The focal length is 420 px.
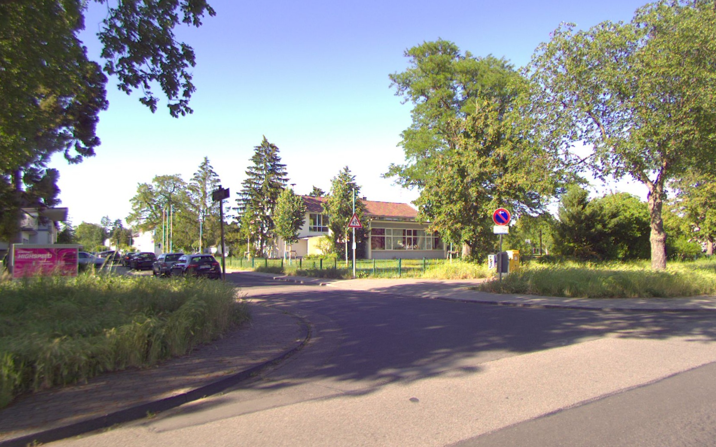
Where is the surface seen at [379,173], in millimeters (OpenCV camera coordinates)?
(1912, -4422, 39511)

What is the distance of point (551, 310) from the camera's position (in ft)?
32.5

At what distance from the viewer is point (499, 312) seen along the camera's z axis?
952 centimetres

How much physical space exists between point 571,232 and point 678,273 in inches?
736

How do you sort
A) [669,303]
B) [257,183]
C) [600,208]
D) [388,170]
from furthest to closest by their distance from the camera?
[257,183]
[388,170]
[600,208]
[669,303]

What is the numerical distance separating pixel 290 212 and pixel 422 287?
67.4 ft

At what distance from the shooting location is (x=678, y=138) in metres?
15.1

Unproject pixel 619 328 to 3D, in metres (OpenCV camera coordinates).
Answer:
(4.68, 1.82, 7.75)

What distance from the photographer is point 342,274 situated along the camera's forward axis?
21.4 m

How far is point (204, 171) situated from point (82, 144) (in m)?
43.0

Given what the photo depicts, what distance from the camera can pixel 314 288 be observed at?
15.4m

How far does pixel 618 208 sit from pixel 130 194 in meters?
68.6

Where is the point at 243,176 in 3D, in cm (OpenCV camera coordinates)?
(-1741, -678, 6373)

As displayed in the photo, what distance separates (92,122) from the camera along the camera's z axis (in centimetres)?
1723

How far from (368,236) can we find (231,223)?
26.3 m

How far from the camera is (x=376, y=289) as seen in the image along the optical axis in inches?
614

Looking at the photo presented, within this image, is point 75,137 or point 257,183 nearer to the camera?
point 75,137

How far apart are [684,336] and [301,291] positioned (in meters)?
10.3

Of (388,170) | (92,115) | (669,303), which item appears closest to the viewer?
(669,303)

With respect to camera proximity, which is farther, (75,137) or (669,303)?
(75,137)

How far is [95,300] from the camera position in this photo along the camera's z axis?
798cm

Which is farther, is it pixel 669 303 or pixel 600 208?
pixel 600 208

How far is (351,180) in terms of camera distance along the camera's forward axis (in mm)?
31542
